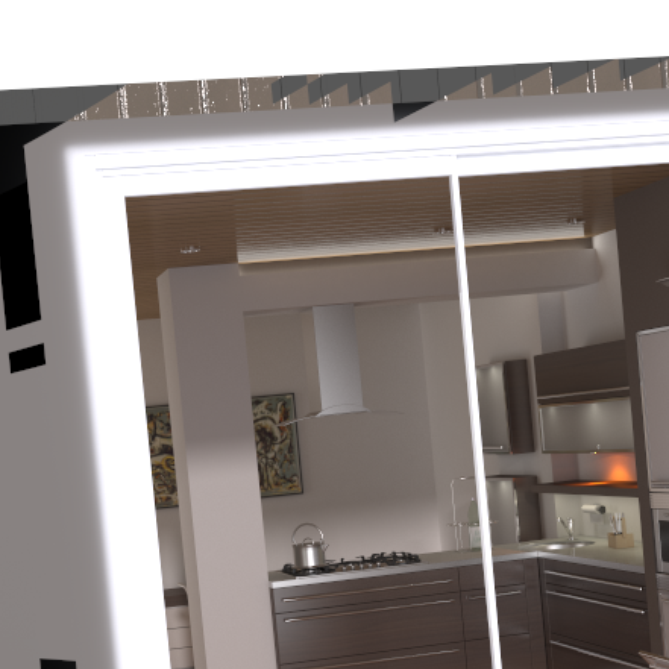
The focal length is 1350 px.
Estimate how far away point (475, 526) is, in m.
8.092
